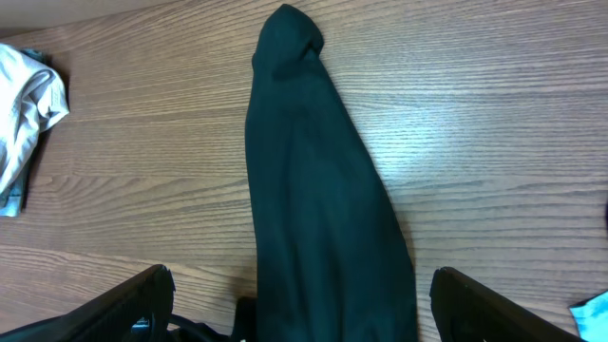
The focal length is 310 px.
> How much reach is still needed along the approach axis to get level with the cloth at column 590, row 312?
About 13.2 centimeters
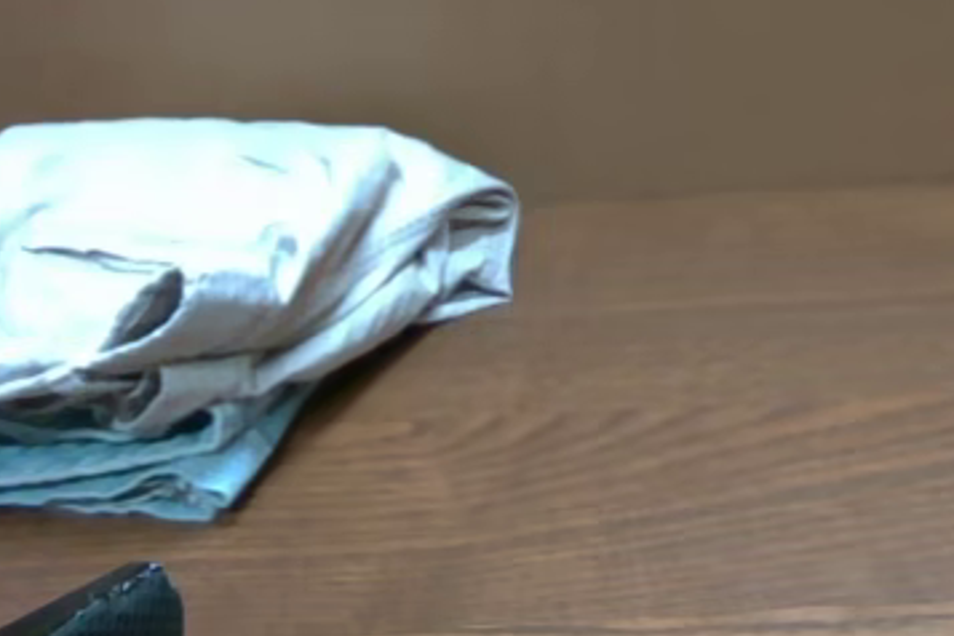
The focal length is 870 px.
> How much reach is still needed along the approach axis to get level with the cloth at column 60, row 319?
About 25.4 centimeters
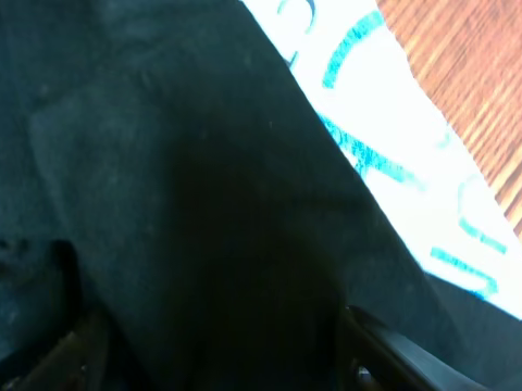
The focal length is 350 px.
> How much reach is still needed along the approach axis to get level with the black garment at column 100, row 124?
About 2.2 centimeters
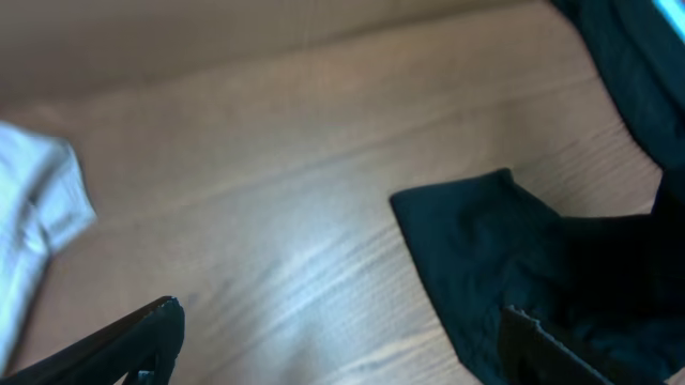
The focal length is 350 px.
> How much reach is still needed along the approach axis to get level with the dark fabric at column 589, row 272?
About 25.6 centimeters
